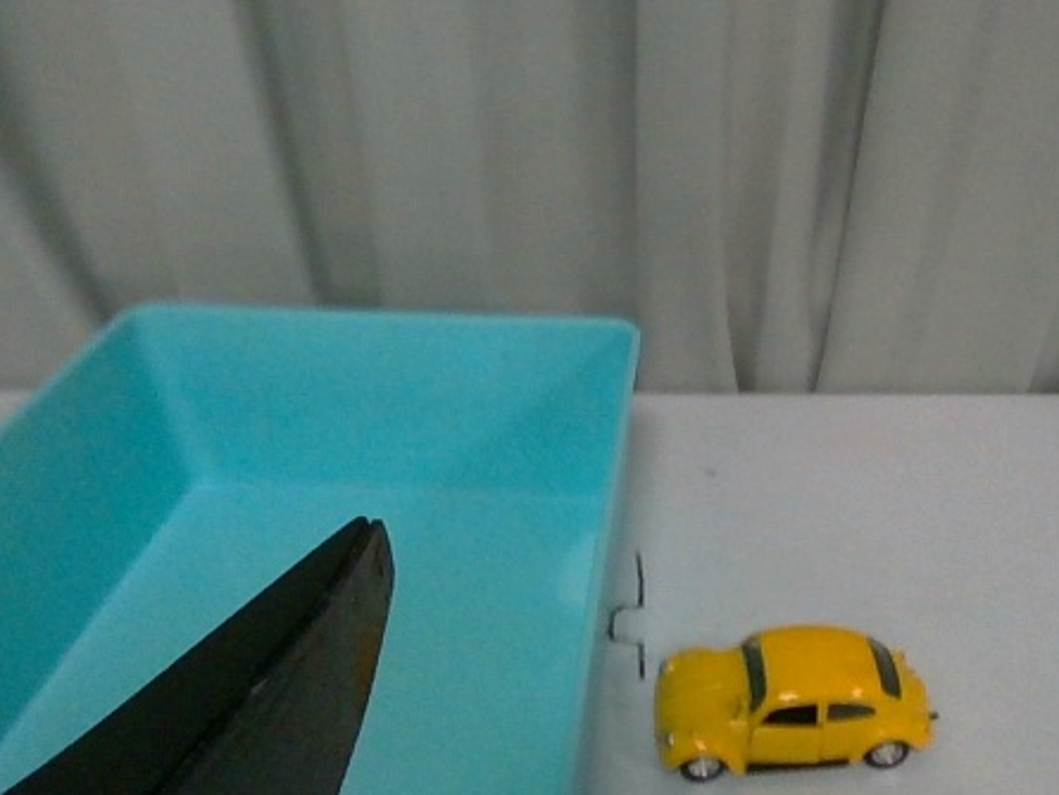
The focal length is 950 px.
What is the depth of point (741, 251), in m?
0.508
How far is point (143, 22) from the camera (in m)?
0.424
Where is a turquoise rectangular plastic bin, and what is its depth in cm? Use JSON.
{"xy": [210, 441], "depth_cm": 47.8}
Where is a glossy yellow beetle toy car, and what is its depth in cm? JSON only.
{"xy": [803, 693], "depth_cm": 34.5}
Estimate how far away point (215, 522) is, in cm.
46.5
